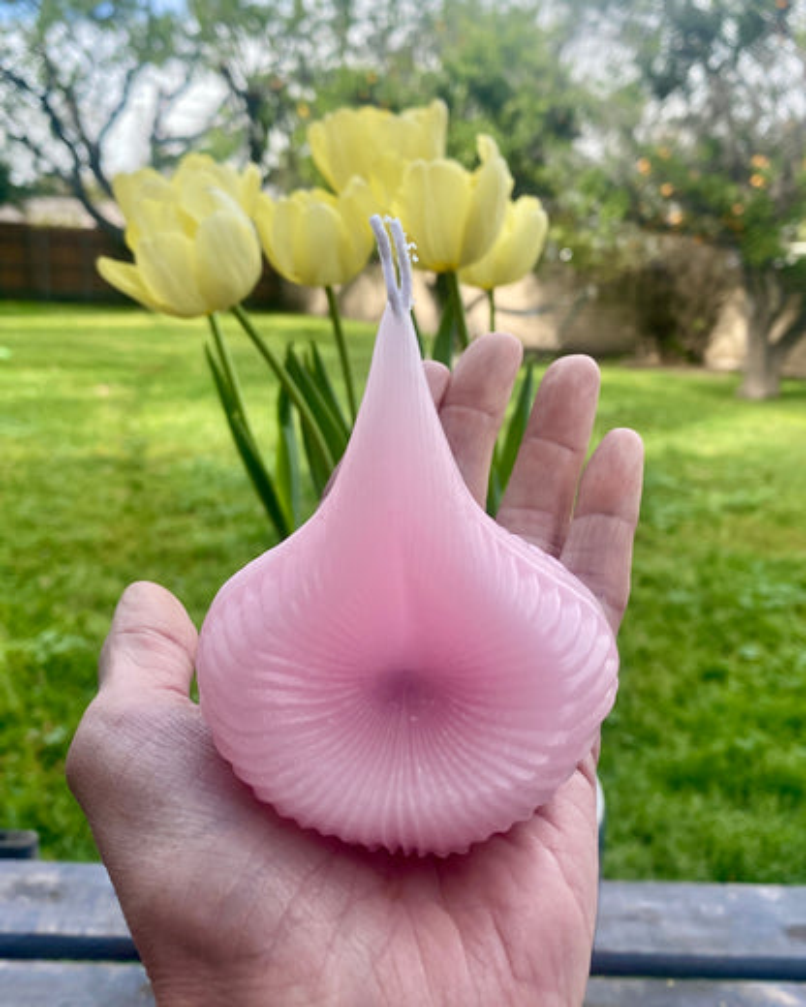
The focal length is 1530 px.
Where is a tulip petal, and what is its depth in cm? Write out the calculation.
Location: (487, 202)
Endpoints: (475, 260), (493, 142)
Size in the image = √((493 − 475)² + (260 − 142)²) = 119 px
Physical size ≈ 4.5 cm
Depth = focal length × physical size / size in the image = 1530 × 4.5 / 119 = 57.9 cm
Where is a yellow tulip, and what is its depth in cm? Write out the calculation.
Location: (186, 239)
Endpoints: (163, 312), (212, 161)
Size in the image = √((212 − 163)² + (312 − 161)²) = 159 px
Physical size ≈ 6.1 cm
Depth = focal length × physical size / size in the image = 1530 × 6.1 / 159 = 58.7 cm
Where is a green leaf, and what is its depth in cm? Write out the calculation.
Location: (248, 448)
Endpoints: (206, 345), (285, 537)
Size in the image = √((285 − 206)² + (537 − 345)²) = 208 px
Physical size ≈ 8.9 cm
Depth = focal length × physical size / size in the image = 1530 × 8.9 / 208 = 65.5 cm
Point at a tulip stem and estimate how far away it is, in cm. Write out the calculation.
Location: (285, 384)
Endpoints: (237, 305), (334, 463)
Size in the image = √((334 − 237)² + (463 − 305)²) = 185 px
Physical size ≈ 7.2 cm
Depth = focal length × physical size / size in the image = 1530 × 7.2 / 185 = 59.5 cm
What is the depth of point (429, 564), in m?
0.441
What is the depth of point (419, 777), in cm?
45.8
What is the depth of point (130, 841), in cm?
49.3
